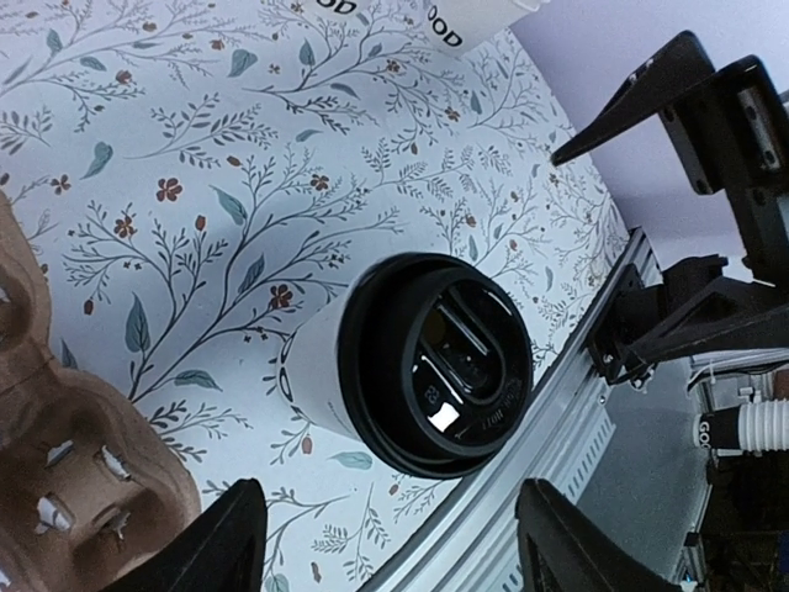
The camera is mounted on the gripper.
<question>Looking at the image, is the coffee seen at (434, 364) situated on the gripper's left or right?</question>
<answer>right</answer>
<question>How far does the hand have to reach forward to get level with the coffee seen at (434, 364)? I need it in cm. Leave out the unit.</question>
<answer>5.4</answer>
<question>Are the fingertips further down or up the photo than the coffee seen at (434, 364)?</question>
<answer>down</answer>
